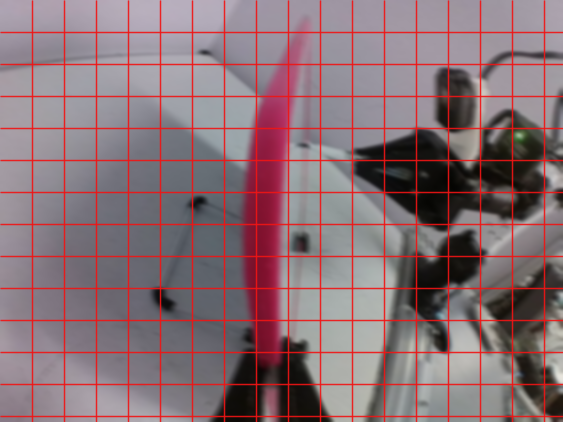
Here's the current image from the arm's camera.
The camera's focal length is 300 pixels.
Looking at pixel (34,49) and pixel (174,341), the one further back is pixel (34,49).
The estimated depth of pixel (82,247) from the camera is twenty-five centimetres.
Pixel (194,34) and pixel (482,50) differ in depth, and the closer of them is pixel (482,50).
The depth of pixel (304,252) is forty-five centimetres.
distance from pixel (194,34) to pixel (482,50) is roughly seventy-one centimetres
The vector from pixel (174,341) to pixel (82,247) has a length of thirteen centimetres.
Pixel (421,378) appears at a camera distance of thirty-eight centimetres.
